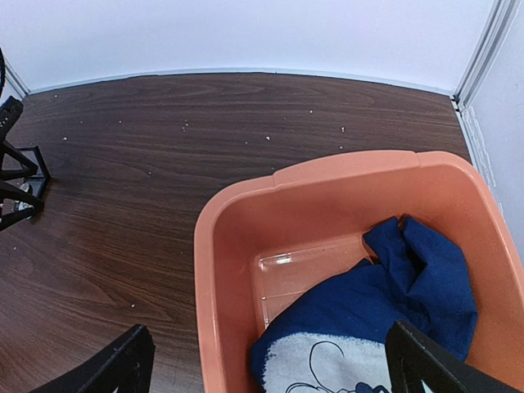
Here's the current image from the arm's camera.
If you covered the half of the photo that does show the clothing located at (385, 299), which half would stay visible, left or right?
left

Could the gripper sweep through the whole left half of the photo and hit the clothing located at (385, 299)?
no

